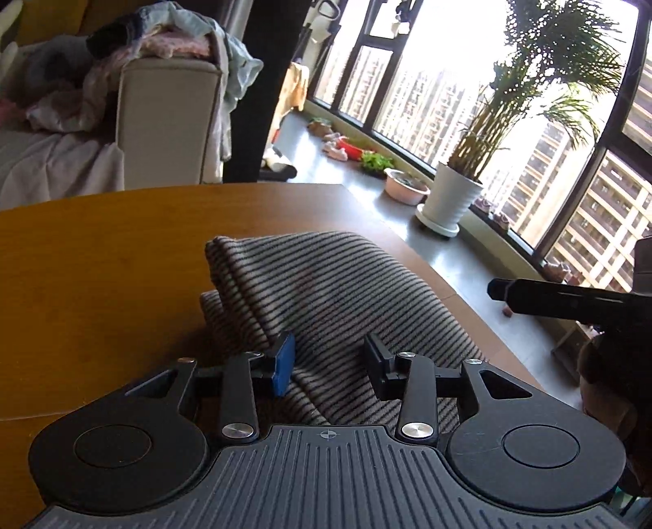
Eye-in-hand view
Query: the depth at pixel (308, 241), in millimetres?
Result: 173 millimetres
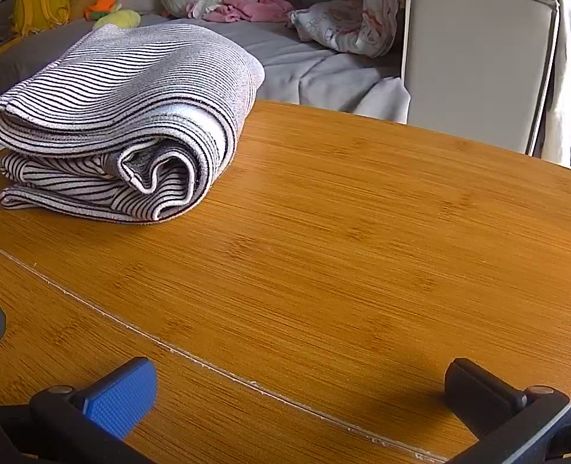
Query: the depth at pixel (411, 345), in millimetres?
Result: 165 millimetres
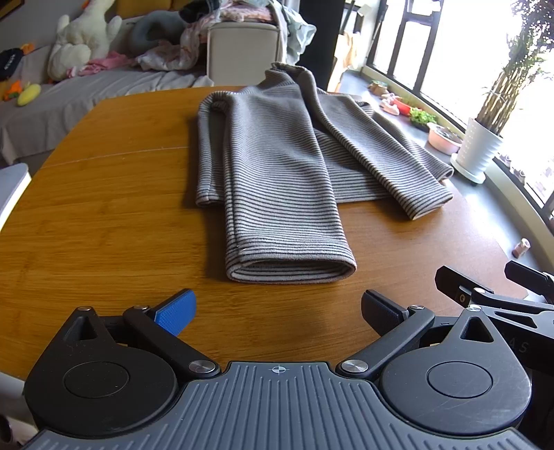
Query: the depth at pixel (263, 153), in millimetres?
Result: 267 millimetres
